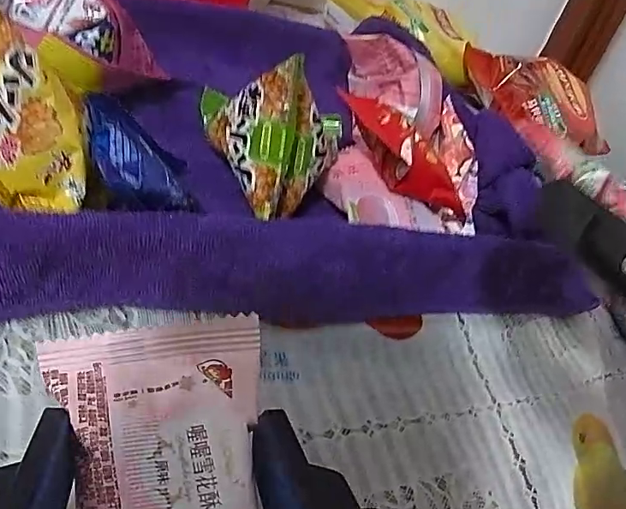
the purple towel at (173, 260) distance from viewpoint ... 15.6 cm
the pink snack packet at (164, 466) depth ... 10.4 cm
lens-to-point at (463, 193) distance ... 28.5 cm
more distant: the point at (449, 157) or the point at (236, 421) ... The point at (449, 157)
